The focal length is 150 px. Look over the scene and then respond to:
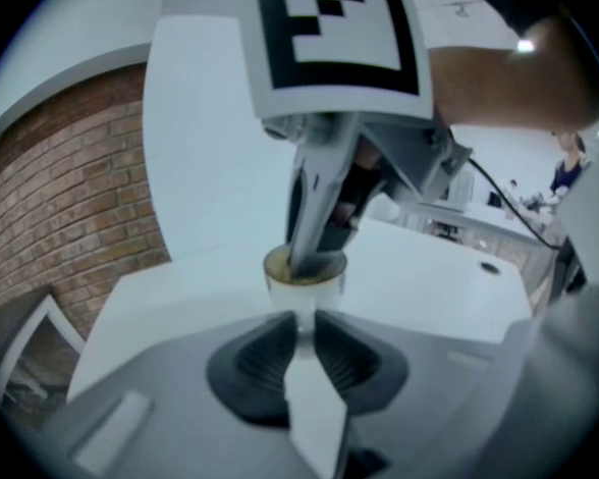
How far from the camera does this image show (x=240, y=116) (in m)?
0.312

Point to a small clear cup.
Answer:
(306, 285)

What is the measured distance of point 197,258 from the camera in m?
0.346

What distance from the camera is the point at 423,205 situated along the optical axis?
81.0 cm

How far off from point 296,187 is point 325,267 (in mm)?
75

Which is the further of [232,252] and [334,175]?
[232,252]

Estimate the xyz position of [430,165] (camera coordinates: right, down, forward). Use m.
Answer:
(0.072, -0.040, 0.063)

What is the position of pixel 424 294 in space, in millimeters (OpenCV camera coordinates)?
(198, 88, 197)

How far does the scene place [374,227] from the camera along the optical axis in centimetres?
46.4

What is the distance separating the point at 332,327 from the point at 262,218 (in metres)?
0.405

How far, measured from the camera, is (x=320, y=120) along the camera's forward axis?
75 mm

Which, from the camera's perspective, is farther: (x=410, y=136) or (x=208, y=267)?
(x=208, y=267)

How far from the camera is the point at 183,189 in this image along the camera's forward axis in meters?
0.306

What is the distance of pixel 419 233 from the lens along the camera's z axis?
0.392 metres

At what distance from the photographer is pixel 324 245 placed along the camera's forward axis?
110 millimetres

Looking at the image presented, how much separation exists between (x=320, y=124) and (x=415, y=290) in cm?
26.4

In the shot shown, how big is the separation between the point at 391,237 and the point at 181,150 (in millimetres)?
577

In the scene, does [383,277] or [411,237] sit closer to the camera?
[383,277]
